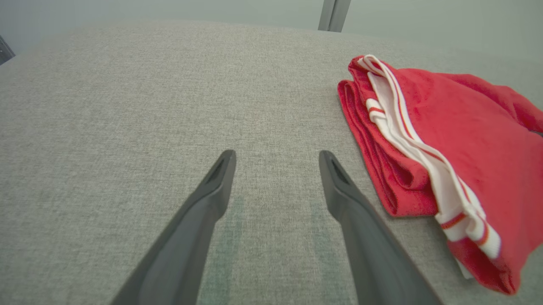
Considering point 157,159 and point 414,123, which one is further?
point 414,123

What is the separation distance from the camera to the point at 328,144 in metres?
0.163

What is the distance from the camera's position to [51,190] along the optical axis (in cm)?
11.9

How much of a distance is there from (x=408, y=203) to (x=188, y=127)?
0.163 meters

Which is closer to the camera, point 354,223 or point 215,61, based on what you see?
point 354,223

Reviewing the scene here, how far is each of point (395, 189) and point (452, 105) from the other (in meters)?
0.114

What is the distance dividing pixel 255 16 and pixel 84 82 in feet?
1.669

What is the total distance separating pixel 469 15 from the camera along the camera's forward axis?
587mm

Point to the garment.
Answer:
(424, 140)

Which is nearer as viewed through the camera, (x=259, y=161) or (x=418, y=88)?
(x=259, y=161)

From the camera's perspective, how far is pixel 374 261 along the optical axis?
59 mm

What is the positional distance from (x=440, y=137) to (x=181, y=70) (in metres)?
0.244

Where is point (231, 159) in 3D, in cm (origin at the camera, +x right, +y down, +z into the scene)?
(-1.9, 0.7, 9.5)

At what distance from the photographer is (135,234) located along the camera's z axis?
11.0 centimetres

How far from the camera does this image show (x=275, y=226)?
0.121 metres

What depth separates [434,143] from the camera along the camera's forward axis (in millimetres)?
153

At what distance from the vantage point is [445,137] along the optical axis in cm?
15.9

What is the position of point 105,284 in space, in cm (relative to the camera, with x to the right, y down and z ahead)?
(-8.3, 6.9, 9.5)
